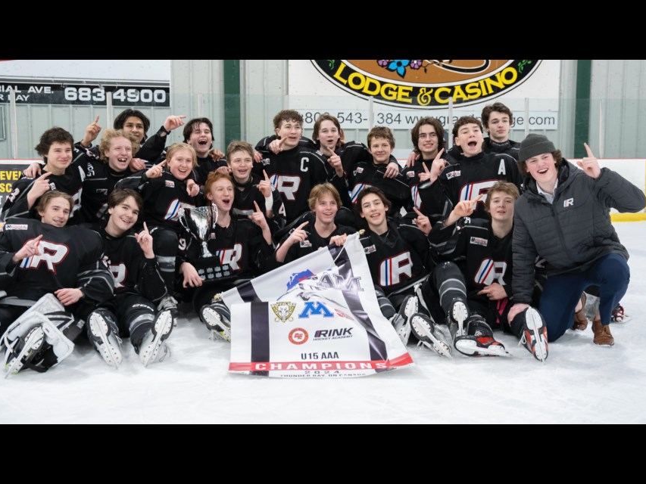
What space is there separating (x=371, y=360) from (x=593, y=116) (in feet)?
31.2

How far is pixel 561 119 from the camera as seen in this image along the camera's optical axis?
1050cm

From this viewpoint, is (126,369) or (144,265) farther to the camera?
(144,265)

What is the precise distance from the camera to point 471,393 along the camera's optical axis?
6.96 ft

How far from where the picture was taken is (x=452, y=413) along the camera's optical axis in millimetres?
1941

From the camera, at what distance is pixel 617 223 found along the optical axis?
807 centimetres

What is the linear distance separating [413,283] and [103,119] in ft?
24.2

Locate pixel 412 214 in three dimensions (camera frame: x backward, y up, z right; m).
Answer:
(-3.40, 0.16, 0.51)

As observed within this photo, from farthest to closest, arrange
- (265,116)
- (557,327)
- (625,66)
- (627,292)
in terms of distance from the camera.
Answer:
(625,66), (265,116), (627,292), (557,327)

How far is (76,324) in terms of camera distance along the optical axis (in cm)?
270

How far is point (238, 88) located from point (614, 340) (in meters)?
8.48

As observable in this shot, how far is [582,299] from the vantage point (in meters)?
3.11

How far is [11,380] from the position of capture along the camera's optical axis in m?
2.27

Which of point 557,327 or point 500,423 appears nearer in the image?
point 500,423

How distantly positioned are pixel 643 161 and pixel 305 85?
547 centimetres

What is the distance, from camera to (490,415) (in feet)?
6.30

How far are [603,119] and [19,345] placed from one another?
29.4 feet

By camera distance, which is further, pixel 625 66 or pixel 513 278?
pixel 625 66

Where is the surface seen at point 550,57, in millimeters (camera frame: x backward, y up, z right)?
(-2518, 784, 969)

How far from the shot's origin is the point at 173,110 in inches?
353

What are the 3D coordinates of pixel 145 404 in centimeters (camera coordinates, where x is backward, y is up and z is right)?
(-201, -56, -61)

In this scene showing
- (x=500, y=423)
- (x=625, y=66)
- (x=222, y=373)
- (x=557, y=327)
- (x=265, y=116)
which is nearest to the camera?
(x=500, y=423)

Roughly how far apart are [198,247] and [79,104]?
23.5ft
